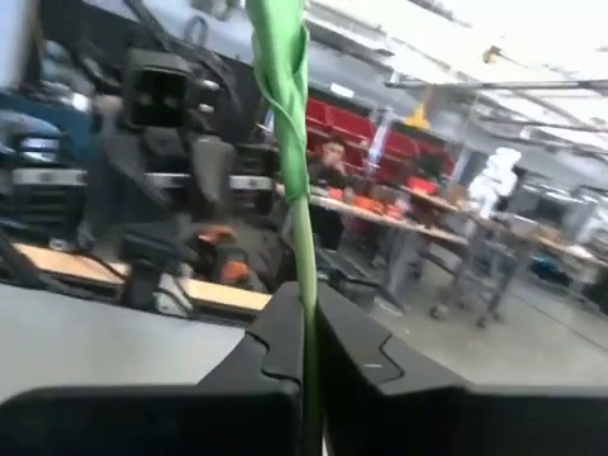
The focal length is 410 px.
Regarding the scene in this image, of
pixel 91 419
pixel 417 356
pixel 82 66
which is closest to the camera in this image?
pixel 91 419

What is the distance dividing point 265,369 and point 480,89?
541.1cm

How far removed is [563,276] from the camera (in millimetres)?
5757

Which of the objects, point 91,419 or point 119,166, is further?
point 119,166

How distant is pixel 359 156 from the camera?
4.337 metres

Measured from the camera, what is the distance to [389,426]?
5.3 cm

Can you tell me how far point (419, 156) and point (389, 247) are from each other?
3.890ft

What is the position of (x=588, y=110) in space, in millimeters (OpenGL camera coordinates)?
(3070, 1272, -4716)

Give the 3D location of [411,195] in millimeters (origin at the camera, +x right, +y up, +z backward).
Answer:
(956, 292, -3805)

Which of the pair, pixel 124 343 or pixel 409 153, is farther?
pixel 409 153

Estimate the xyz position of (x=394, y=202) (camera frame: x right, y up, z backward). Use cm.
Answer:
(75.0, 21.8, -352.5)

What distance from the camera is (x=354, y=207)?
124.58 inches

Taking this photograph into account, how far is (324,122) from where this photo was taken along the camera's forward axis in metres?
4.198

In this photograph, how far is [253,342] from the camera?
0.071 metres

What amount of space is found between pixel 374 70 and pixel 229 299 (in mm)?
4608

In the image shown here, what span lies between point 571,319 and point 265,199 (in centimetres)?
589.4

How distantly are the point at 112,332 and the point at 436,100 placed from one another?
5.027 meters

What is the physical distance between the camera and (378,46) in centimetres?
469.5

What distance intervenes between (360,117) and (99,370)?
421.5 cm

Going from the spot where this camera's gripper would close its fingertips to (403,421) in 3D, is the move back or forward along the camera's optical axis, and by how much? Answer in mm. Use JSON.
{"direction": "back", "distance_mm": 60}

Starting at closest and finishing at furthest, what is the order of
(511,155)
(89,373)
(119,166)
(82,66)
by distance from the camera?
(119,166), (89,373), (82,66), (511,155)

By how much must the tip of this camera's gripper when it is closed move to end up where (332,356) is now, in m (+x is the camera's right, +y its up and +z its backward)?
(0.005, -0.005, 0.032)

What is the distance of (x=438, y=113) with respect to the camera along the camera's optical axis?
4.972m

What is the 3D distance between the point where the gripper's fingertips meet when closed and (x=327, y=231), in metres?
3.370

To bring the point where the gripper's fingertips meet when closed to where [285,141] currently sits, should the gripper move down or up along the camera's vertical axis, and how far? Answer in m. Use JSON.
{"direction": "up", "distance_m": 0.040}

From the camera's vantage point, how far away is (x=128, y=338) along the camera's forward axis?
0.516m

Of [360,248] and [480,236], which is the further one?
[360,248]
